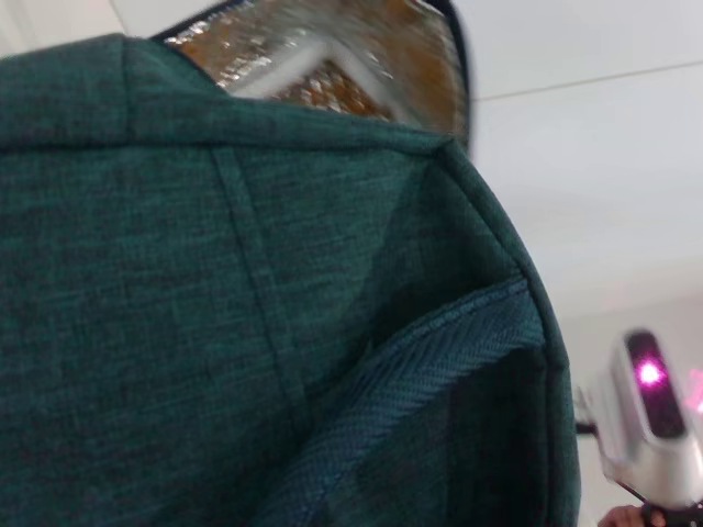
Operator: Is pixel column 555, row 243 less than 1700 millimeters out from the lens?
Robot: Yes
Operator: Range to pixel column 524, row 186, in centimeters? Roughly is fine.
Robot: 89 centimeters
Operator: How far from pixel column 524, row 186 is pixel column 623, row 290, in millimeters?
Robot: 808 millimeters
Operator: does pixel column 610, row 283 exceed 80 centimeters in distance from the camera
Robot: Yes
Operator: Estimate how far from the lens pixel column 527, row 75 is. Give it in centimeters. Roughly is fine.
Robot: 64 centimeters
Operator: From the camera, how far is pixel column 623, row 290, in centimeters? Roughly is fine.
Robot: 157 centimeters
